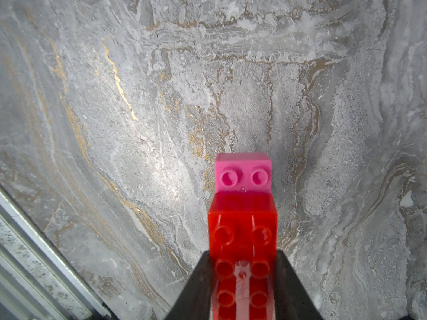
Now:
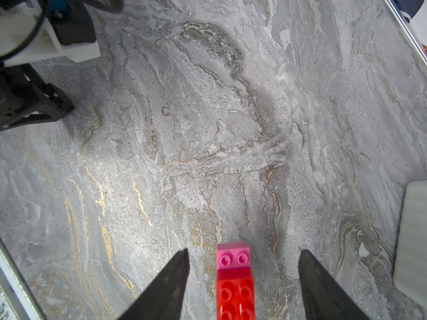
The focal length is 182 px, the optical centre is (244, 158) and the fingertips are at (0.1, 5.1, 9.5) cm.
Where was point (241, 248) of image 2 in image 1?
[257, 161]
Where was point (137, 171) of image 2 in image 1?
[109, 30]
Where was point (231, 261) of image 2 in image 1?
[239, 179]
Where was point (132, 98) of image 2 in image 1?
out of view
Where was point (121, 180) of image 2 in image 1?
[85, 39]
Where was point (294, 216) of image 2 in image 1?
[333, 142]
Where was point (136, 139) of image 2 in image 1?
out of view
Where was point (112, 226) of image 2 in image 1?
[80, 110]
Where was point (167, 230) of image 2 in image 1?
[158, 130]
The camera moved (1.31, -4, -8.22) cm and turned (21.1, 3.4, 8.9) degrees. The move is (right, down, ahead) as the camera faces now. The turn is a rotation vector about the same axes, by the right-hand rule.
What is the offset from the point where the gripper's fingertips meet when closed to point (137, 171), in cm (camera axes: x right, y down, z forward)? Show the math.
Same point in image 1: (109, 30)
Lens distortion: small, but non-square pixels can throw off triangulation
Depth by eye ~ 25.5 cm
Right of the camera = (x - centre x) * depth / focal length = (137 - 244) * 25.5 / 182 = -15.0 cm
Down from the camera = (y - centre y) * depth / focal length = (171 - 158) * 25.5 / 182 = 1.8 cm
Offset = (right, down, depth) - fingertips = (-15.0, 1.8, 25.5) - (0.1, 5.1, 9.5) = (-15.1, -3.3, 16.0) cm
If I closed now, would that point be between the fingertips? no
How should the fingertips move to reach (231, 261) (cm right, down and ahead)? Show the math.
Same point in image 1: (239, 179)
Lens distortion: small
Without the rotation = (239, 179) rotated by (-21.1, -3.4, -8.9) degrees = (236, 255)
Parallax in y = 255 - 261 = -6 px, too small to triangulate
Depth by eye ~ 17.1 cm
Right of the camera ~ -1.2 cm
Down from the camera ~ 9.0 cm
Offset = (right, down, depth) - fingertips = (-1.2, 9.0, 17.1) - (0.1, 5.1, 9.5) = (-1.3, 3.9, 7.6) cm
If I closed now, would that point be between the fingertips? no
